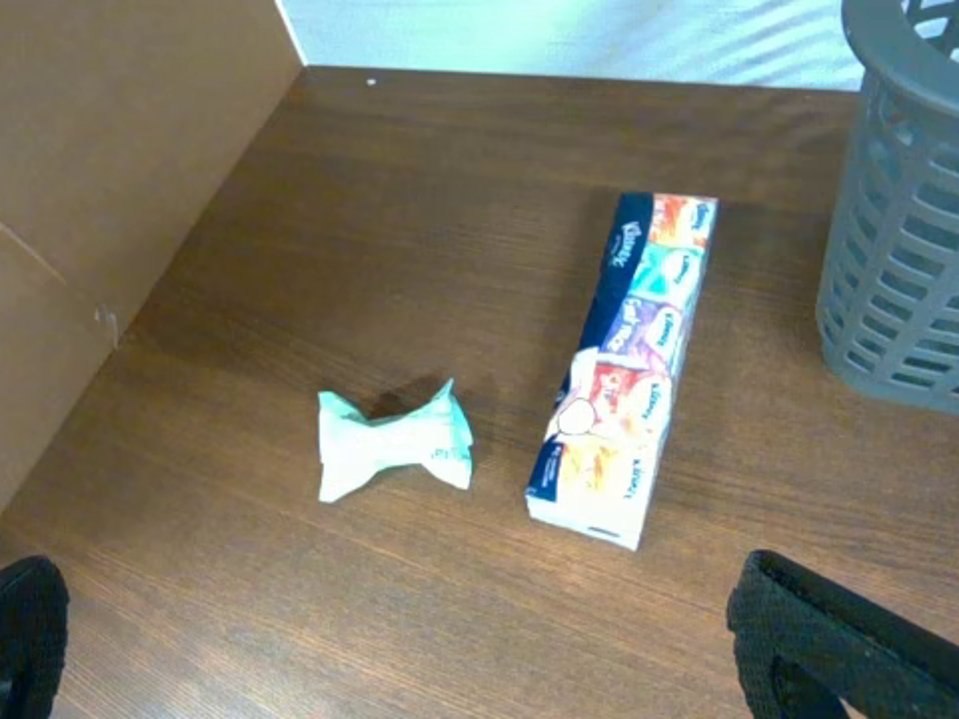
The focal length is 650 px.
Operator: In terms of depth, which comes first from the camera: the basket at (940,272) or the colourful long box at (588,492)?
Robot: The basket is closest.
